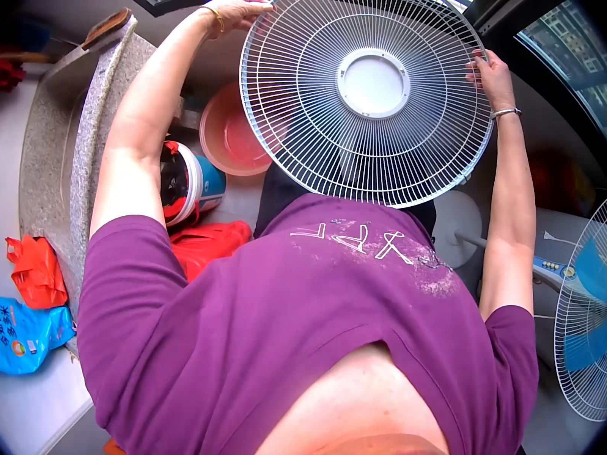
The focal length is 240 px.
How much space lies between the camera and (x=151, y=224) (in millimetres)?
168

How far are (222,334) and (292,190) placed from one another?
347 millimetres

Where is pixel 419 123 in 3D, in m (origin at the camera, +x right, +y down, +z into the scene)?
(0.216, -0.195, 0.367)

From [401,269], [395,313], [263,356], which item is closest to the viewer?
[263,356]

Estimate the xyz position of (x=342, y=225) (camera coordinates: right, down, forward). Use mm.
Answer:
(43, -2, 258)

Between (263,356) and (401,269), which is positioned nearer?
(263,356)

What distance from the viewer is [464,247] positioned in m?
0.90

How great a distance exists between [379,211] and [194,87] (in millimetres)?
1125

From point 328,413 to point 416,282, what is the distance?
138 mm

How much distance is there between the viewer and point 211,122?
880 mm

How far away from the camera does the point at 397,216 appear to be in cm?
35.1

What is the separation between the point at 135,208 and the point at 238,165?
896 millimetres

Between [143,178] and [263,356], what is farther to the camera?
[143,178]

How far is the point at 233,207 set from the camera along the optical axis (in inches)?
42.51

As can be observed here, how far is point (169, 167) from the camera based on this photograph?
661 millimetres

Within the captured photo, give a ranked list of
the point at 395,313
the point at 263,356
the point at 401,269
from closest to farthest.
the point at 263,356 < the point at 395,313 < the point at 401,269

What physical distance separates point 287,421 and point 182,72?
0.36 m

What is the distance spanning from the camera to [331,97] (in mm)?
368

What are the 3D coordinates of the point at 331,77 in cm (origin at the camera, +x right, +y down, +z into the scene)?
(5.1, -26.3, 35.0)

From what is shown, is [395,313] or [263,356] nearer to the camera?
[263,356]

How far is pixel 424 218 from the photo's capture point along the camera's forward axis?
1.512ft

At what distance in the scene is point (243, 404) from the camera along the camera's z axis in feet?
0.34

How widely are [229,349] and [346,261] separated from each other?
0.389 ft
